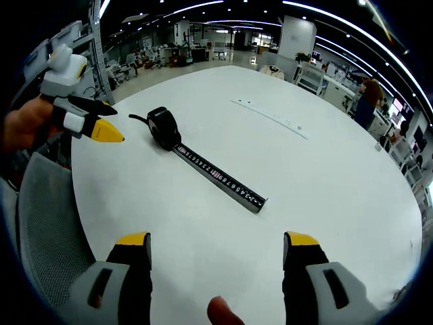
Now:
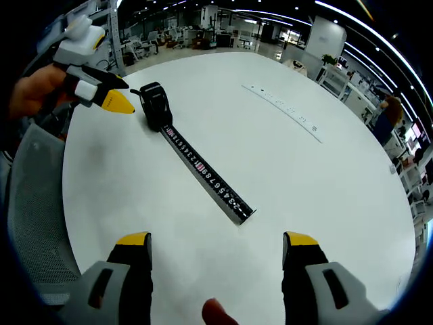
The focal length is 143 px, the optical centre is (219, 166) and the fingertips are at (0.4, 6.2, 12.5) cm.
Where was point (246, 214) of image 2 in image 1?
[261, 203]
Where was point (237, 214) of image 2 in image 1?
[254, 204]
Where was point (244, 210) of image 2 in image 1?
[258, 200]
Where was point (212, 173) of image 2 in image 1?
[227, 177]
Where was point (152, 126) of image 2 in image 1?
[164, 146]
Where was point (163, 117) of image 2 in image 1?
[172, 137]
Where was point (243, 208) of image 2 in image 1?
[257, 199]
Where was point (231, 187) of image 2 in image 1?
[244, 186]
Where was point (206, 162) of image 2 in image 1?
[220, 169]
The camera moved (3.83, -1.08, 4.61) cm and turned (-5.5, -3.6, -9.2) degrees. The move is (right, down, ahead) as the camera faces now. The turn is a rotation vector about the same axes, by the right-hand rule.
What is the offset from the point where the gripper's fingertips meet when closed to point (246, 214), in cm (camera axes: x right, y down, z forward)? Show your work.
In image 1: (261, 203)
Lens distortion: too large to triangulate
Depth by eye ~ 17.5 cm
Right of the camera ~ 3.5 cm
Down from the camera ~ 6.2 cm
From the fingertips = (right, down, depth) - fingertips = (3.5, 6.2, 17.5) - (0.4, 6.2, 12.5) = (3.1, 0.0, 5.0) cm
Would the fingertips close on that exact spot? no
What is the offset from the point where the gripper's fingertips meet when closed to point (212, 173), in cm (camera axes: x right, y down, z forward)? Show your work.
In image 1: (227, 177)
Lens distortion: small
Corrected for the turn = (227, 177) rotated by (5.5, 3.6, 9.2) degrees = (235, 165)
Parallax in x = 235 - 212 = 23 px
Pixels from centre = 235 - 219 = 16 px
Depth = (focal length * move right - pixels from centre * move ahead) / parallax = (143 * 3.83 - 16 * 4.61) / 23 = (547.69 - 73.76) / 23 = 473.93 / 23 = 20.6 cm
Right of the camera = (x - centre x) * depth / focal length = (212 - 219) * 20.6 / 143 = -1.0 cm
Down from the camera = (y - centre y) * depth / focal length = (173 - 166) * 20.6 / 143 = 1.0 cm
From the fingertips = (right, down, depth) - fingertips = (-1.0, 1.0, 20.6) - (0.4, 6.2, 12.5) = (-1.4, -5.2, 8.1) cm
Would the fingertips close on that exact spot? no
